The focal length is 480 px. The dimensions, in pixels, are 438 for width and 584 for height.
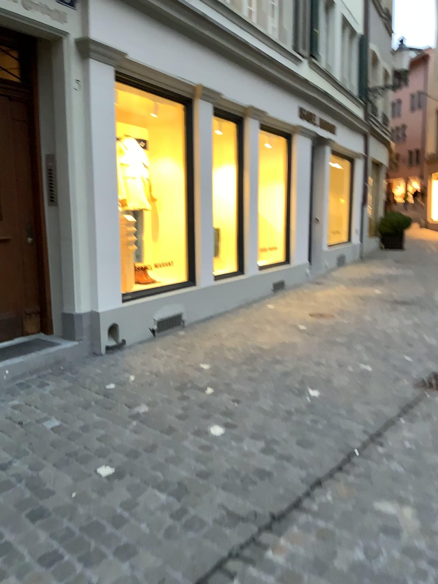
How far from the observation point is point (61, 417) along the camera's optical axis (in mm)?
3145

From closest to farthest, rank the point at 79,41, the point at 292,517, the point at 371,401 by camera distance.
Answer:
the point at 292,517 → the point at 371,401 → the point at 79,41

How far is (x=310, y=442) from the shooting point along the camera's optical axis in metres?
2.84

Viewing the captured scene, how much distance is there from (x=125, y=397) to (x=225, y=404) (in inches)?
28.6

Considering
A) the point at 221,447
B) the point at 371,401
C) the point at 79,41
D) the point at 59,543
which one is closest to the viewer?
the point at 59,543

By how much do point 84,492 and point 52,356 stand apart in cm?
197

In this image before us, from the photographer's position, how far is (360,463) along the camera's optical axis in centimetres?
261

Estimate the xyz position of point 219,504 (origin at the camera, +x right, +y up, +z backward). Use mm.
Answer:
(4, -1023, -2266)

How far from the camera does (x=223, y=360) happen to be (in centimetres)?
428

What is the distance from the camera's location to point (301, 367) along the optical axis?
4133mm

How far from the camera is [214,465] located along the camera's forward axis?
2.58 metres

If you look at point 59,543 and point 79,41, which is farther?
point 79,41

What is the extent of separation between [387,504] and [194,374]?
1995mm

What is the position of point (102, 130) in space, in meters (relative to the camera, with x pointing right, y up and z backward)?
(-1.02, 1.38, -4.30)

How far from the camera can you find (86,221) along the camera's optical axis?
4336 millimetres

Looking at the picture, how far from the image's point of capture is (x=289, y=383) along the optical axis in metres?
3.77

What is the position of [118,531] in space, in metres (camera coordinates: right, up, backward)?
(-0.42, -1.05, -2.06)

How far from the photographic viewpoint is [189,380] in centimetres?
379

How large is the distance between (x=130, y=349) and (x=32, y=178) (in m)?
1.82

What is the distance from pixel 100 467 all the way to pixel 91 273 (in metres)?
2.20

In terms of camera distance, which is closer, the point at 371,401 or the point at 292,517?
the point at 292,517

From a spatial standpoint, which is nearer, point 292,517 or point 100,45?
point 292,517

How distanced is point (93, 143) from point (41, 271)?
1285 mm
